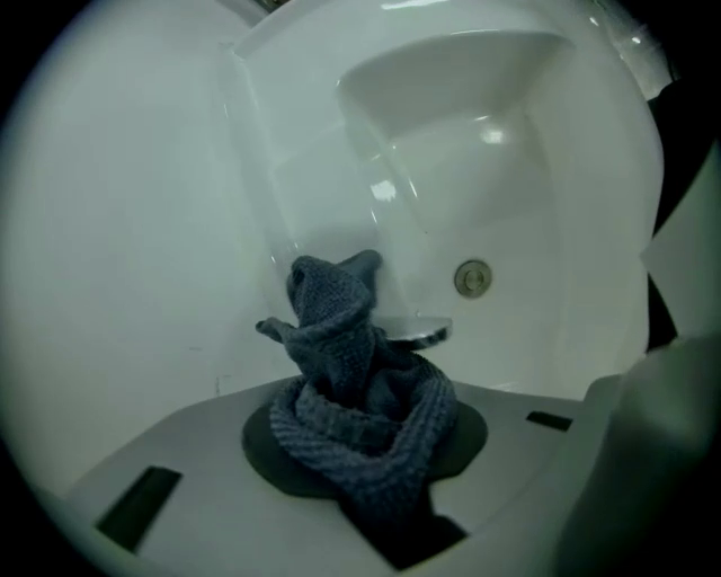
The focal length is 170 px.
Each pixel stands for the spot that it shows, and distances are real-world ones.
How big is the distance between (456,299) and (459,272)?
48 millimetres

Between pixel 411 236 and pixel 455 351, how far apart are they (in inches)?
9.08

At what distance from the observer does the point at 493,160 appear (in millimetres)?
196

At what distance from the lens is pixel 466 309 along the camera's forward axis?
27.8 centimetres

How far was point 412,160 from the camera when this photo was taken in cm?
21.6

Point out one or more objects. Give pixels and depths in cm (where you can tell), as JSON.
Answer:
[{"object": "drain", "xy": [472, 276], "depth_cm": 26.5}, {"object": "bunched dark grey knit cloth", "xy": [337, 327]}]

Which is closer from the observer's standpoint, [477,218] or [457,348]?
[477,218]

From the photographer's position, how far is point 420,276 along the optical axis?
0.267m

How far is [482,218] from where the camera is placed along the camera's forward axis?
0.235 m

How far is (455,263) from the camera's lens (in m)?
0.261

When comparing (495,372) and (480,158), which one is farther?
(495,372)

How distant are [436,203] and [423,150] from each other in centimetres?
8.6

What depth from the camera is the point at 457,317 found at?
0.281 metres

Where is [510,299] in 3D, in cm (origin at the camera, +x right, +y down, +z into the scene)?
(28.1, 2.3, 25.9)

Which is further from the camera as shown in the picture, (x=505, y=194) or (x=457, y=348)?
(x=457, y=348)

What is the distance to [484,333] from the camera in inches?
10.96

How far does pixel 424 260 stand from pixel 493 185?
0.179 m

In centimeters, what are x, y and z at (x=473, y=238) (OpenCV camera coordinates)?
(18.6, -8.1, 24.7)
